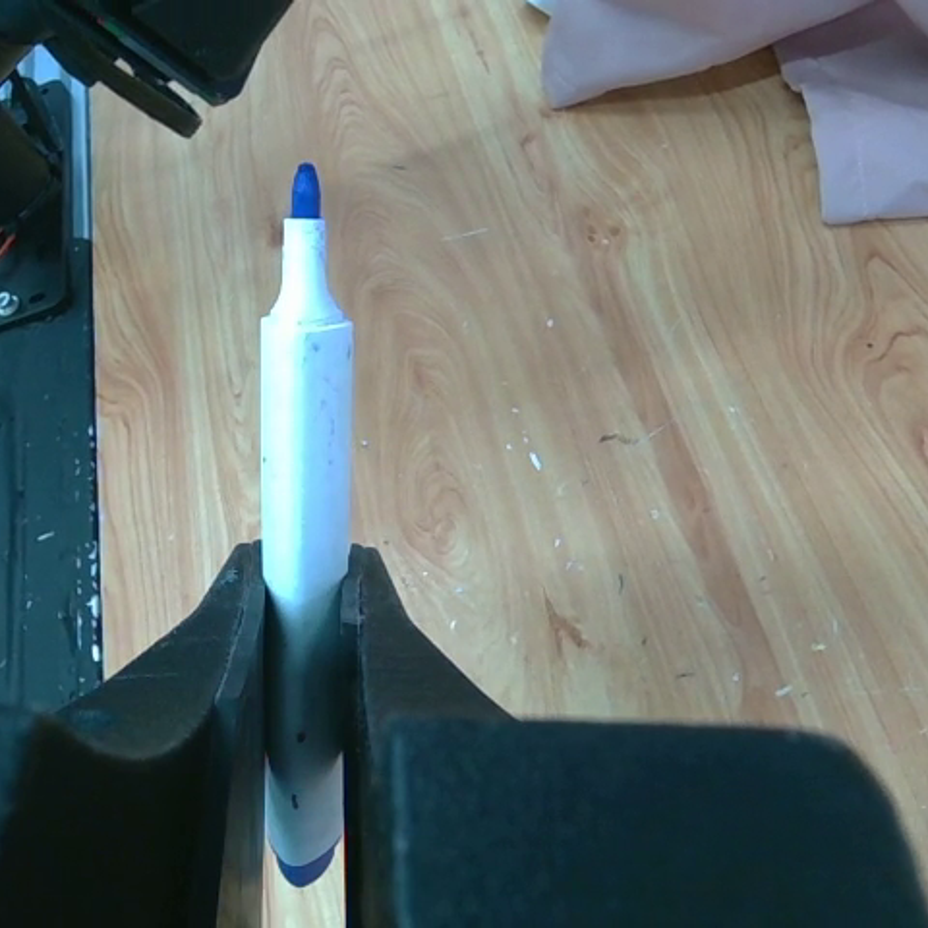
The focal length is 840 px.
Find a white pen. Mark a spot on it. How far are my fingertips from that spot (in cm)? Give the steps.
Where the fingertips would meet: at (314, 568), depth ≈ 14.9 cm
White pen: at (306, 339), depth ≈ 10.7 cm
Ahead = object depth − fingertip depth = 10.7 − 14.9 = -4.2 cm
Right of the fingertips ≈ 0.1 cm
Down from the fingertips ≈ -3.5 cm
Distance = √(ahead² + right² + down²) = √((-4.2)² + 0.1² + (-3.5)²) = 5.5 cm
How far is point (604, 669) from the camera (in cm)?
31.7
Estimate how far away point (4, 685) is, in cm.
38.6
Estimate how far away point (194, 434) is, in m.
0.418
